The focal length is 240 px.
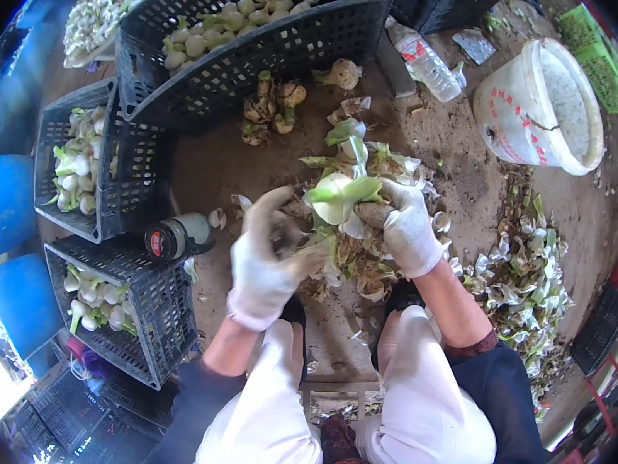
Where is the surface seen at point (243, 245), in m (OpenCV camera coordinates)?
(-0.066, 0.013, 0.236)

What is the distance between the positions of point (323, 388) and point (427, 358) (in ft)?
1.459

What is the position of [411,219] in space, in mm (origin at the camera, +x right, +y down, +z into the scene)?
(104, -13, 226)

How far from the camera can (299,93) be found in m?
0.391

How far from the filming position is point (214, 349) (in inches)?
10.41

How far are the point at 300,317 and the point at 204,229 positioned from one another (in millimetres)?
290

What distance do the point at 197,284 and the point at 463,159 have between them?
0.708m

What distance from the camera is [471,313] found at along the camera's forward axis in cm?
23.5

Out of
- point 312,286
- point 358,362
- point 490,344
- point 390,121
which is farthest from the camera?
point 358,362

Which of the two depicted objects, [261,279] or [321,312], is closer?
[261,279]

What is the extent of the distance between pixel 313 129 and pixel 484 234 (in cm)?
46.2

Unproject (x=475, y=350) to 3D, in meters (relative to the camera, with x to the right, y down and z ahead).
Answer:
(0.219, 0.154, 0.229)

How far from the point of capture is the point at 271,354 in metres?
0.301

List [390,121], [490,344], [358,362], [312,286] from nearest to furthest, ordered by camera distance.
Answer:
[490,344]
[390,121]
[312,286]
[358,362]

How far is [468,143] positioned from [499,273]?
0.342 metres

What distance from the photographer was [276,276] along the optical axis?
22.4 centimetres

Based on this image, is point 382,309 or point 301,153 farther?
point 382,309

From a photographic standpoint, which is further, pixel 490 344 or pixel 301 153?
pixel 301 153

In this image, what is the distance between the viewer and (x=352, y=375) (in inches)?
22.86

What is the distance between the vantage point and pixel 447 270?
23.7 centimetres

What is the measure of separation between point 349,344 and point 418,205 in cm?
45.0

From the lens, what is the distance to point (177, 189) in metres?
0.506

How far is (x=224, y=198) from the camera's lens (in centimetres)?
50.3
